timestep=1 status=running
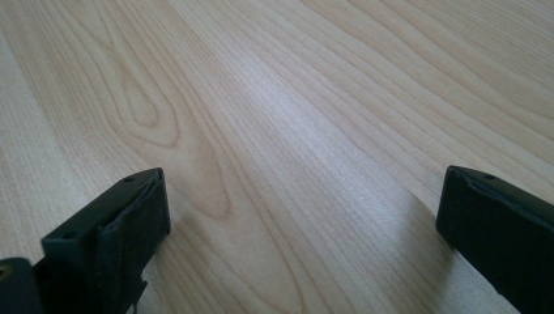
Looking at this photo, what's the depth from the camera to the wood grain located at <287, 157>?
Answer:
0.108m
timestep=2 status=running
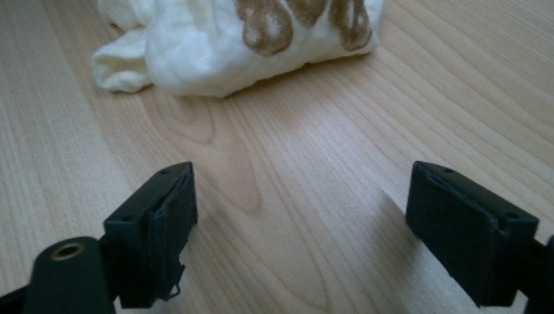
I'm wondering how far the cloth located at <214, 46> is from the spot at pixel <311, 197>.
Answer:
0.068m
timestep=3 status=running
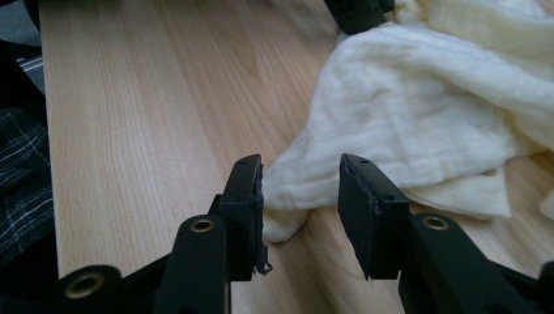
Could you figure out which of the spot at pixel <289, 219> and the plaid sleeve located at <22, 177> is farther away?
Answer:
the plaid sleeve located at <22, 177>
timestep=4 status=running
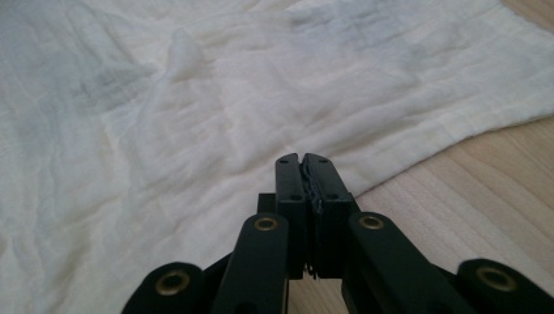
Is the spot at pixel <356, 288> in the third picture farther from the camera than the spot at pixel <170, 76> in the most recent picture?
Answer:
nope
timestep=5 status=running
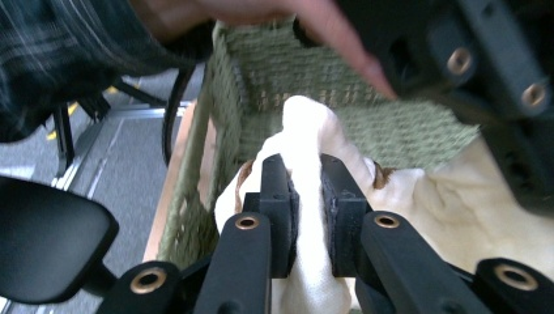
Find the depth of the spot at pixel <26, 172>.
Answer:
1.219m
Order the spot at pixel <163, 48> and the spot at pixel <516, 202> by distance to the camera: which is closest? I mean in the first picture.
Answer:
the spot at pixel <516, 202>
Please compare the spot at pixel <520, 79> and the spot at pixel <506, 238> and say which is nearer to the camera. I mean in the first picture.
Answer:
the spot at pixel <506, 238>
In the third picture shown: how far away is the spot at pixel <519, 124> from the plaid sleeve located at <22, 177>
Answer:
0.291m
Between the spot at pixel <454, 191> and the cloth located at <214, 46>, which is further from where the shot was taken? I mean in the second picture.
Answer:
the cloth located at <214, 46>
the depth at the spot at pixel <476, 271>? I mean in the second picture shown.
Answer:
0.065m
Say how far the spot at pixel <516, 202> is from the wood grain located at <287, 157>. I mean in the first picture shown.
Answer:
0.068m
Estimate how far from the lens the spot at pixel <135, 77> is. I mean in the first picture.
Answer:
0.126m
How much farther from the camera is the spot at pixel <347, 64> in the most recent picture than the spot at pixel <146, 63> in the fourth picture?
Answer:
0.149m
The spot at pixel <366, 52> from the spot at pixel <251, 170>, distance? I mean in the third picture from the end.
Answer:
0.083m
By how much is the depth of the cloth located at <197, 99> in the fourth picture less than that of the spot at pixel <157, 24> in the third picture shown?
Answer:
0.046m
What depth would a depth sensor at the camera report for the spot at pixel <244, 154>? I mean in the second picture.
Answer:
0.115m
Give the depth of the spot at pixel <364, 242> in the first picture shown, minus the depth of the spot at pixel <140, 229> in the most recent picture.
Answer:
-0.925m
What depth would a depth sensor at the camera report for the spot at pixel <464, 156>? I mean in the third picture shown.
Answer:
0.117m
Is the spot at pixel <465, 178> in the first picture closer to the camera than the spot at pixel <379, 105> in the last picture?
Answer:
yep
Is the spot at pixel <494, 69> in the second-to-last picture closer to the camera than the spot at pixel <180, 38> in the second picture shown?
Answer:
nope
